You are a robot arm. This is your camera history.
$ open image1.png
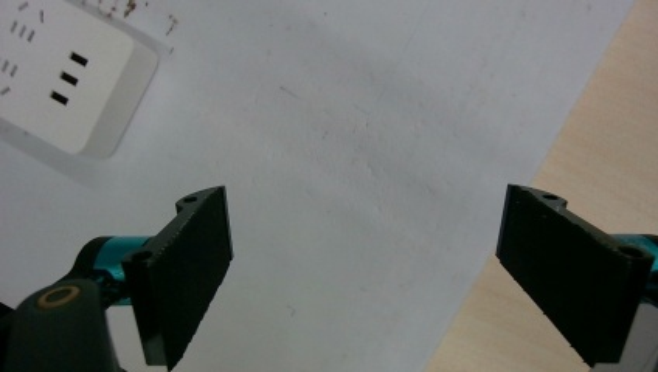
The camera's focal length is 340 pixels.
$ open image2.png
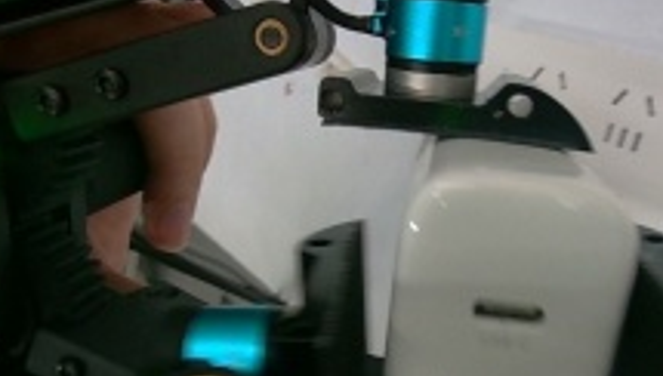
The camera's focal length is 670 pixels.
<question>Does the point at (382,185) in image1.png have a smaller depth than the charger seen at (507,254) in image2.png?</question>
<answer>No</answer>
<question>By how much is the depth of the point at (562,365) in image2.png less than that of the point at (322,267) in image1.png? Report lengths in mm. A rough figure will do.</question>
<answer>159</answer>
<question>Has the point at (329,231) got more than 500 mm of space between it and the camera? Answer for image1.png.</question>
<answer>No</answer>
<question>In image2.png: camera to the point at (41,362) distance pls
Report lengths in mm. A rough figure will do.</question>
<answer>129</answer>
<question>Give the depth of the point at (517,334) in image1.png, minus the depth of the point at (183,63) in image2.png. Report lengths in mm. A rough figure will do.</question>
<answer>133</answer>
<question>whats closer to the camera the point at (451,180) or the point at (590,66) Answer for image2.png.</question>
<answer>point at (451,180)</answer>
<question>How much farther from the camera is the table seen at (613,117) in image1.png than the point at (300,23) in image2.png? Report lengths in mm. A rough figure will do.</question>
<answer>130</answer>
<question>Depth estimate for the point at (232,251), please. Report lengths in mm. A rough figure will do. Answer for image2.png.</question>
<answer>539</answer>
